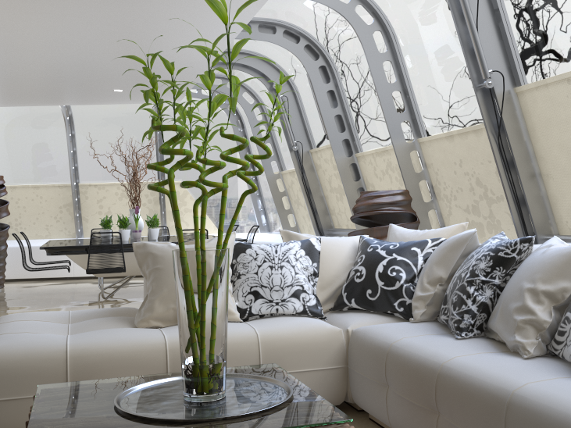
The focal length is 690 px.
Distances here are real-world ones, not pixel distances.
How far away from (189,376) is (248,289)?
1490mm

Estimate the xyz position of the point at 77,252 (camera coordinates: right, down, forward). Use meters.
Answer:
(-2.45, 0.46, 8.18)

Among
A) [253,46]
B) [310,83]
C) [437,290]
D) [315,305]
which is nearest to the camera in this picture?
[437,290]

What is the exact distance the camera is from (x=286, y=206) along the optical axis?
37.2 ft

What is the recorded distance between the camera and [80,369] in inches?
127

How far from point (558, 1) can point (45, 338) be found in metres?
3.67

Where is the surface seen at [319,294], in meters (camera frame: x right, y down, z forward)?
(0.20, 0.47, 4.07)

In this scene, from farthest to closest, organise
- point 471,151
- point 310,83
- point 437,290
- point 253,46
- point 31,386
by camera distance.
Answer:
1. point 253,46
2. point 310,83
3. point 471,151
4. point 437,290
5. point 31,386

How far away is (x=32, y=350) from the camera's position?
3210mm

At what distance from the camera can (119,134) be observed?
12.4 m

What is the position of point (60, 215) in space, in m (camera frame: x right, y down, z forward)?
(-4.12, 0.03, 12.67)

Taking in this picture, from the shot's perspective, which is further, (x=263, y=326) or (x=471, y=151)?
(x=471, y=151)

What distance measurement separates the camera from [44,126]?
12.3 metres

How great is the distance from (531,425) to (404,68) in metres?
4.81

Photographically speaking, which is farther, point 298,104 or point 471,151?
point 298,104

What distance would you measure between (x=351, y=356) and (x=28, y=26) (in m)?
4.75

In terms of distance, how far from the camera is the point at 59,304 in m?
8.72

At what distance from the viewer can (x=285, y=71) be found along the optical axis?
30.4 feet

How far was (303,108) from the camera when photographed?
30.6ft

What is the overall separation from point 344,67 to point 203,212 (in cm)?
571

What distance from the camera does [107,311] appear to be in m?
4.28

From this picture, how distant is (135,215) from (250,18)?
14.1 feet

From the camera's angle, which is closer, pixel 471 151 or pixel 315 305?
pixel 315 305
